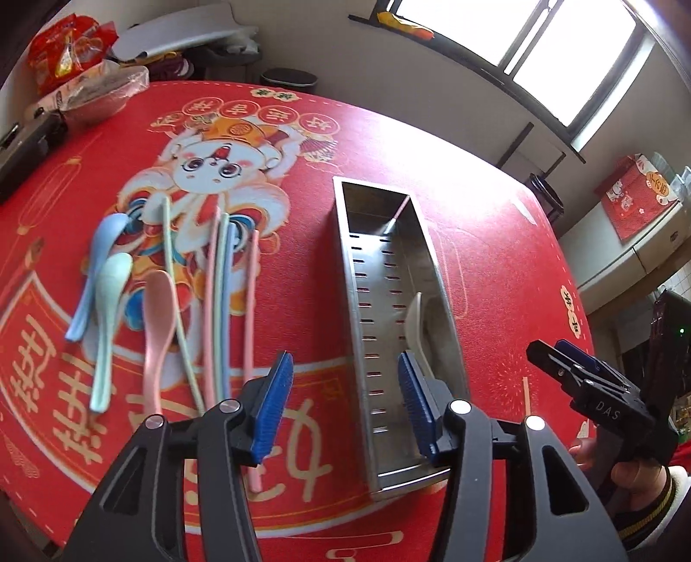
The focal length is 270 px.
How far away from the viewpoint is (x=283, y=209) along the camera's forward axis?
27.1 centimetres

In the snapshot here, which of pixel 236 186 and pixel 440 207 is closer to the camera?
pixel 236 186

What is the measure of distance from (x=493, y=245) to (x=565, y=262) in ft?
0.98

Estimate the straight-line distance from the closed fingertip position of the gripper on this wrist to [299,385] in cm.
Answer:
8.0

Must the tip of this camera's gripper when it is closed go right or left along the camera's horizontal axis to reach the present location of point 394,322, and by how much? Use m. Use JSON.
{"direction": "right", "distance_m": 0.048}

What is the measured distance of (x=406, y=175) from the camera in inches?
14.90

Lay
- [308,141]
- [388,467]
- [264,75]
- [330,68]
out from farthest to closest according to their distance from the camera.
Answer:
[330,68]
[264,75]
[308,141]
[388,467]

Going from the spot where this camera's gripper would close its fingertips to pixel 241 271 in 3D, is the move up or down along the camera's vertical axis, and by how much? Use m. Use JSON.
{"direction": "up", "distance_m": 0.049}

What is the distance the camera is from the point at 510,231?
0.41 m

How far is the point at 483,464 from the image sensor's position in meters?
0.05

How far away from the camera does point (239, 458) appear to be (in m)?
0.06

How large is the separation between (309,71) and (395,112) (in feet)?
1.48

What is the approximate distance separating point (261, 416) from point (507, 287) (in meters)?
0.36

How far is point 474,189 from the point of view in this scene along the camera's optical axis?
0.44 m

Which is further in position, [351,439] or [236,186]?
[236,186]

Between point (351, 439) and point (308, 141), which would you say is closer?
point (351, 439)

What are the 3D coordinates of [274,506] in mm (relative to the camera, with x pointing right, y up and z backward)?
(-49, -157, -139)

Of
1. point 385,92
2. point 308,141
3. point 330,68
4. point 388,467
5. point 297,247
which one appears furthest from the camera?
point 385,92

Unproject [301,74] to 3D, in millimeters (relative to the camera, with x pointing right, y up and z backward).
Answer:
(-178, 907, -854)

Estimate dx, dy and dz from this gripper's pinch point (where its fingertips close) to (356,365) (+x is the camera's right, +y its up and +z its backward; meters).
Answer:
(0.009, -0.017, -0.042)

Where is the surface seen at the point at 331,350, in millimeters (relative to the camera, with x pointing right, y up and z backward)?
(-10, -51, -213)

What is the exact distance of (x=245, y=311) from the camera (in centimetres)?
20.6

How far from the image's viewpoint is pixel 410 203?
28.3 centimetres

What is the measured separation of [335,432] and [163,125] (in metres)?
0.48

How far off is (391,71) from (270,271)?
117.4cm

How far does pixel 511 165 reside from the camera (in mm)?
1200

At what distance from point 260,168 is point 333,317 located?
207mm
